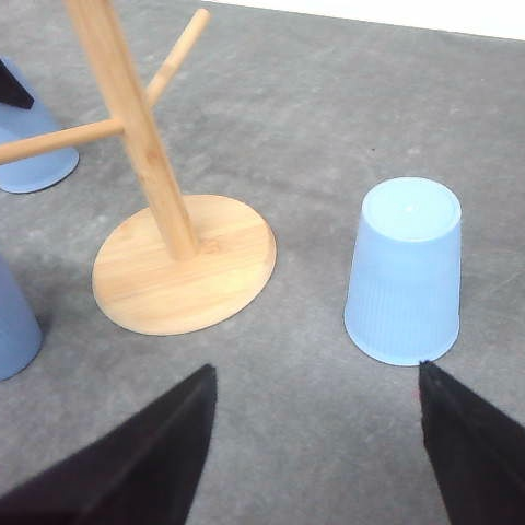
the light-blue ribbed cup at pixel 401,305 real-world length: 125 mm
